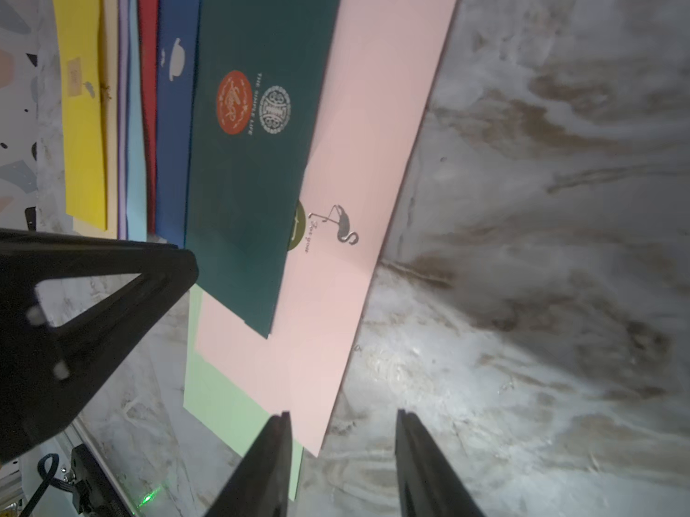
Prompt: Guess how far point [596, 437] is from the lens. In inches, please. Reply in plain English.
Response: 4.2 inches or so.

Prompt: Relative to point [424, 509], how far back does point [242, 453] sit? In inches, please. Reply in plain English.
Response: Looks like 5.6 inches.

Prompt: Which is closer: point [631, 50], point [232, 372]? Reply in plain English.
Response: Point [631, 50] is nearer the lens.

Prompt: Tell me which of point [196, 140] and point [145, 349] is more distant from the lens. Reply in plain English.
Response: Point [145, 349], by depth.

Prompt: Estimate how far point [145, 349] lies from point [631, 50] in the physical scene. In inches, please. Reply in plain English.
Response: Close to 12.9 inches.

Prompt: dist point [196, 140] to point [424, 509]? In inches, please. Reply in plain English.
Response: Somewhere around 7.9 inches.

